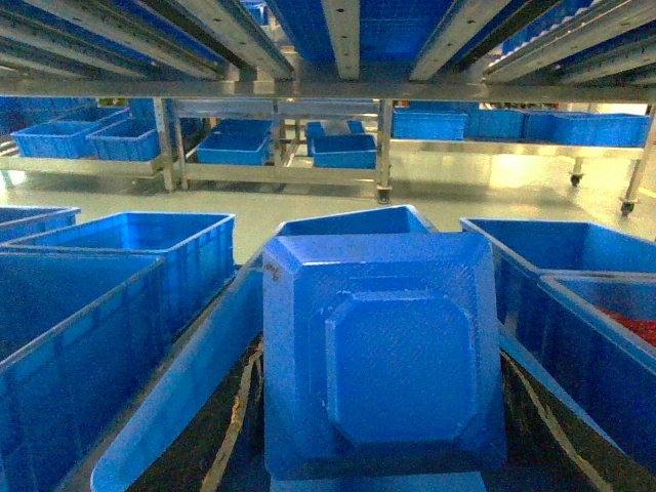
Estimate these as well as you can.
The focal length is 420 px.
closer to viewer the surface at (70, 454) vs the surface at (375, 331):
The surface at (375, 331)
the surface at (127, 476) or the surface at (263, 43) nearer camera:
The surface at (127, 476)
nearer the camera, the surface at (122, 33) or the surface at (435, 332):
The surface at (435, 332)
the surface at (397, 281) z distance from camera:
0.068 meters
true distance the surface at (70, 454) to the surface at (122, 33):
0.511 meters
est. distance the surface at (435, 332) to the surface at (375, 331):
0.010 meters
